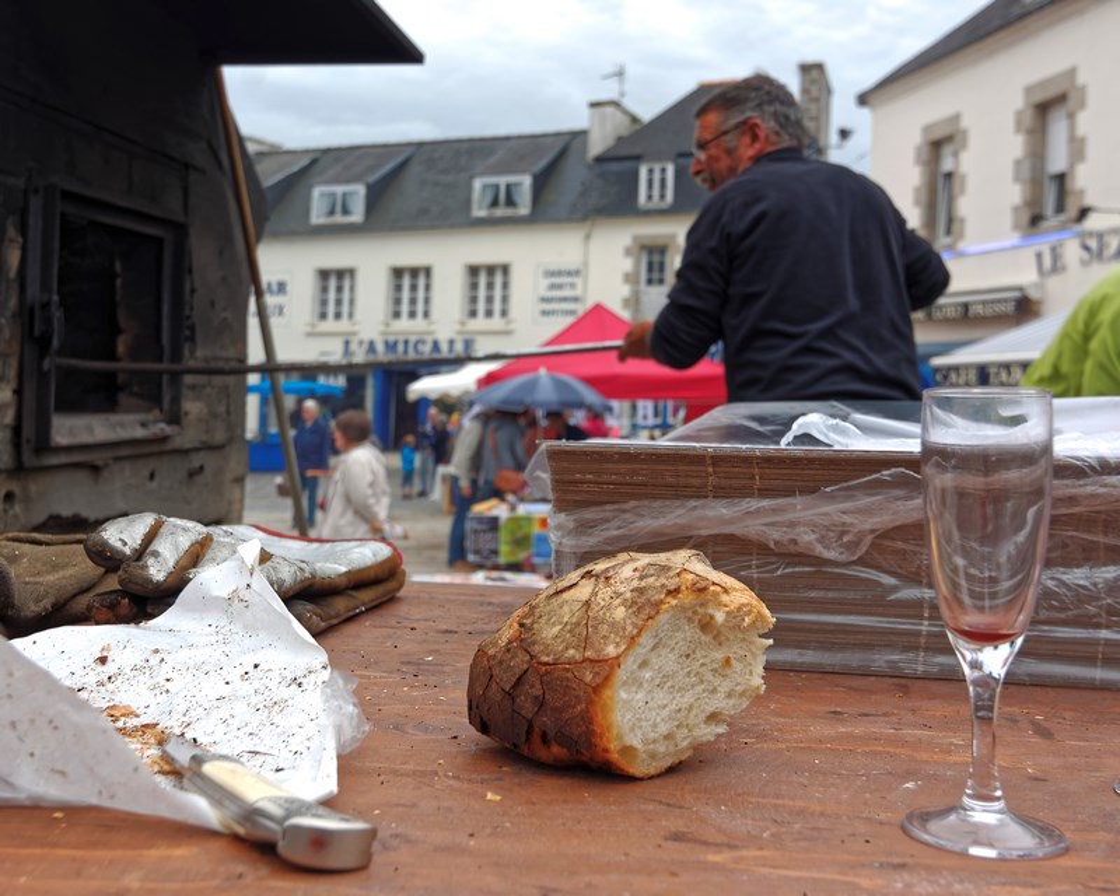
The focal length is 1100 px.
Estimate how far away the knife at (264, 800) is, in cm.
86.6
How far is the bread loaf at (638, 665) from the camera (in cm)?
117.6
